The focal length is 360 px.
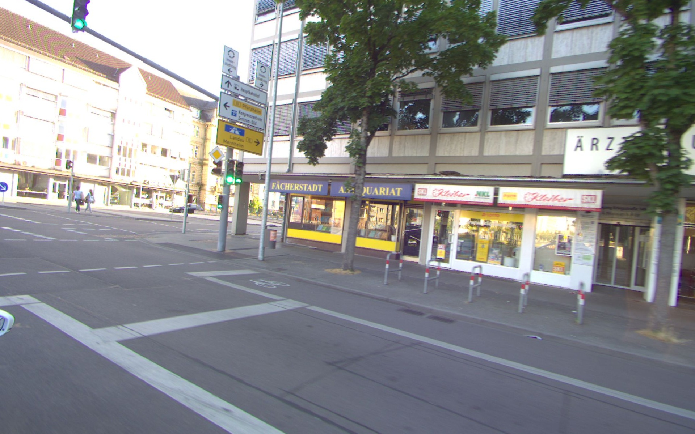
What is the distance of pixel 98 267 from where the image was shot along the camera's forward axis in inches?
303

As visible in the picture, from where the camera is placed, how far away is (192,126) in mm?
63529

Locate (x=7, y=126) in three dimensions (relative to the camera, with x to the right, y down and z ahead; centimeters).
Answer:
(-3770, -1067, 3946)

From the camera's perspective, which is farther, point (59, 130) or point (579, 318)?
point (59, 130)

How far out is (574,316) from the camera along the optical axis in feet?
25.1

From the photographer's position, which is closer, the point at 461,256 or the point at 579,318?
the point at 579,318

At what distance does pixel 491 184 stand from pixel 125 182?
176ft

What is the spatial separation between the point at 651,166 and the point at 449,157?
706 centimetres

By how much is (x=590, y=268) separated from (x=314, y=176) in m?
9.96

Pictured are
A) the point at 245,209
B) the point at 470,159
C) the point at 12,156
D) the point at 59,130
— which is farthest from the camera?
the point at 59,130

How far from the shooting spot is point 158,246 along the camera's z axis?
1270 cm

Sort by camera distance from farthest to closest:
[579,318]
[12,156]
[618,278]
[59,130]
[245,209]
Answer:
[59,130]
[12,156]
[245,209]
[618,278]
[579,318]

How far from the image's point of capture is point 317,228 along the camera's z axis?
56.4 feet

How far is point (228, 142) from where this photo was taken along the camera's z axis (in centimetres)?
1248

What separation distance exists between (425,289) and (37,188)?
58.3 metres

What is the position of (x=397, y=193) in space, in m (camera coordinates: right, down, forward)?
(1.74, -1.13, 12.72)

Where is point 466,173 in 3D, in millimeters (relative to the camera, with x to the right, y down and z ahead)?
(4289, -1882, 13079)

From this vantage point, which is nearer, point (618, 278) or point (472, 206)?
point (472, 206)

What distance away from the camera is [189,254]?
11.7 meters

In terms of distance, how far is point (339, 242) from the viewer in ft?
52.0

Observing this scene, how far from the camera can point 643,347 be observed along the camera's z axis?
6.02m

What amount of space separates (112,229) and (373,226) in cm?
1215

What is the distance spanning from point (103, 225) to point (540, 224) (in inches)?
764
